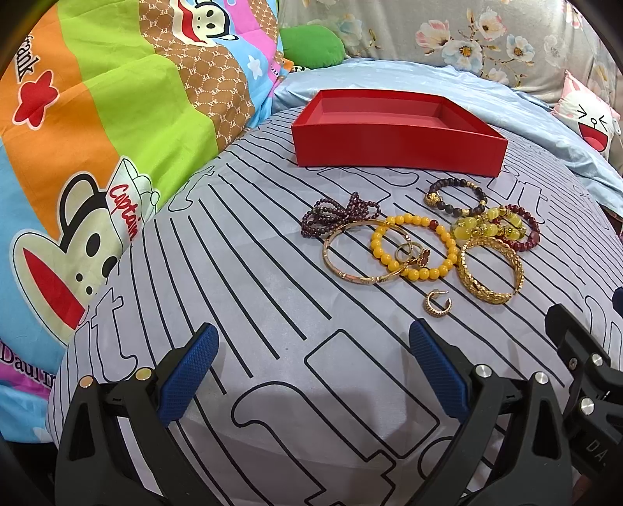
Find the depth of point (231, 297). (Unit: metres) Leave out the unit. 0.151
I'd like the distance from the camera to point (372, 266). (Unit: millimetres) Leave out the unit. 155
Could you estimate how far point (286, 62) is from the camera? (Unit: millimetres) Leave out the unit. 677
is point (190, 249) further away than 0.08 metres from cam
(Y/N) Y.
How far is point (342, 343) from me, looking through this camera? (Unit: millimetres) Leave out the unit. 122
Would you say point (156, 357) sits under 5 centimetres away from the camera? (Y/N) N.
